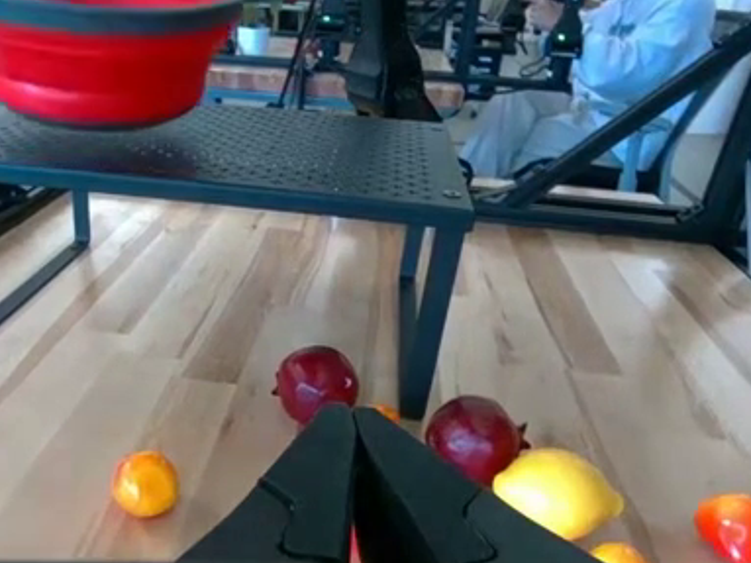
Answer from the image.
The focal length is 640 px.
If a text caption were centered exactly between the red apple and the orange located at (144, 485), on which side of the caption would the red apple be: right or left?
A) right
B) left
A
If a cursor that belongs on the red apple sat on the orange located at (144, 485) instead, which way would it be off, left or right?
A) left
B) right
A
